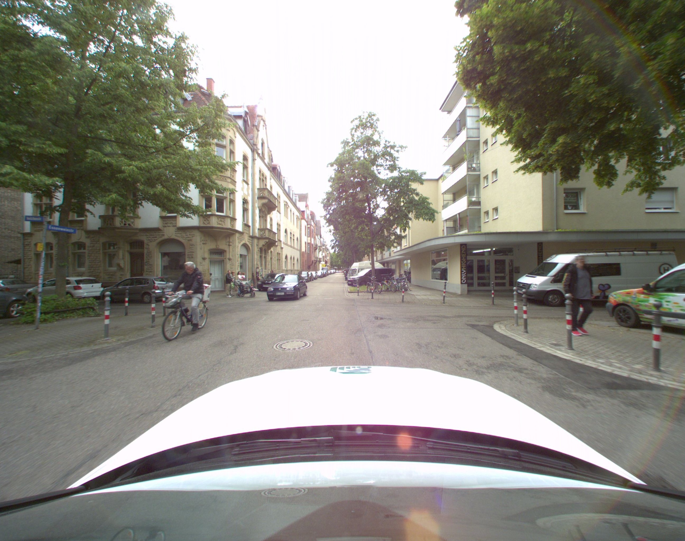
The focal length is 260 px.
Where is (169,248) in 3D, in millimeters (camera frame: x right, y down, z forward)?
(-12582, -1430, 18092)

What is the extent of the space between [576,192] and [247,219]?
22.8 metres

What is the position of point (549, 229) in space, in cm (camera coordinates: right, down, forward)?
(1067, -205, 1351)

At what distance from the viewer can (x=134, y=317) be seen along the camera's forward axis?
27.7 ft

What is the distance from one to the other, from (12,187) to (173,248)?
12.2 m

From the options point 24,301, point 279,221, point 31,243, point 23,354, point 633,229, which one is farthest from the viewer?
point 279,221

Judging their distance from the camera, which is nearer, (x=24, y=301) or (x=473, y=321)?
(x=473, y=321)

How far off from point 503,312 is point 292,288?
9.69m

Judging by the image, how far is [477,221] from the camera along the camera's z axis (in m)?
20.8

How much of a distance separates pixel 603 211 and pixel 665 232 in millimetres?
2630

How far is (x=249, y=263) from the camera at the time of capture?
2232 centimetres

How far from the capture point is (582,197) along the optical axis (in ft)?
48.1

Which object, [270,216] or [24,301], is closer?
[24,301]

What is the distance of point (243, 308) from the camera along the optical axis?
10.4 metres

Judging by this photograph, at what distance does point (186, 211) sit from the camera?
32.9 feet

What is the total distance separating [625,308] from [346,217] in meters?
18.4

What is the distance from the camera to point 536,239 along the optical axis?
13961mm

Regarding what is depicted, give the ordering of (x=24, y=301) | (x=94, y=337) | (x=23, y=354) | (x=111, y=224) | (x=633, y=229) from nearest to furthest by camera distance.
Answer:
(x=23, y=354), (x=94, y=337), (x=24, y=301), (x=633, y=229), (x=111, y=224)

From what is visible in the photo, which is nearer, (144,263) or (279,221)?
(144,263)

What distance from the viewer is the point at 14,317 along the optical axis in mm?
8916

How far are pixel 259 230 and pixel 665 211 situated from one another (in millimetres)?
27551

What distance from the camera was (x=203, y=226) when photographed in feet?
56.8

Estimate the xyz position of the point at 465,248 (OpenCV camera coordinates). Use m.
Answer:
(8.52, -1.48, 18.51)
